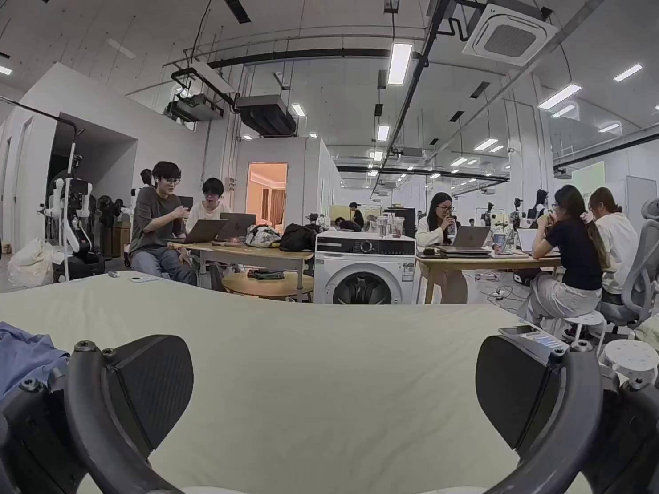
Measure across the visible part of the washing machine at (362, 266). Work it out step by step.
True size ≈ 58.8 cm
Edge pixels: (314, 266), (415, 268)
Apparent size = sqrt((415 - 314)^2 + (268 - 266)^2) = 101 px
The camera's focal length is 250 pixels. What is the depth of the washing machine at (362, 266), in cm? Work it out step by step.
Depth = focal length * true size / apparent size = 250 * 58.8 / 101 = 145.5 cm
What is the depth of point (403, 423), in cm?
35.1
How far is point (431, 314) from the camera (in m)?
0.96
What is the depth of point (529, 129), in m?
5.13
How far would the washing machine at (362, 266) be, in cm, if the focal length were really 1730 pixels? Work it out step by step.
Depth = focal length * true size / apparent size = 1730 * 58.8 / 101 = 1007.2 cm
